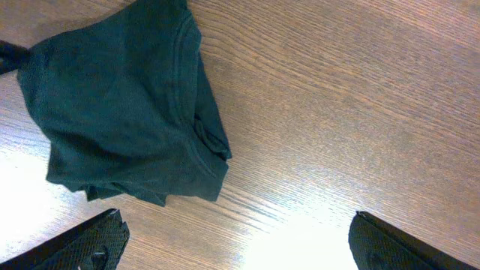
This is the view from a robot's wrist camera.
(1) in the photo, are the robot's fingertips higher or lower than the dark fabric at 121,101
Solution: Lower
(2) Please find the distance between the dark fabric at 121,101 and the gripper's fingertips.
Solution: Around 21.2 cm
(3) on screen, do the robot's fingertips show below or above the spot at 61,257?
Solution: Above
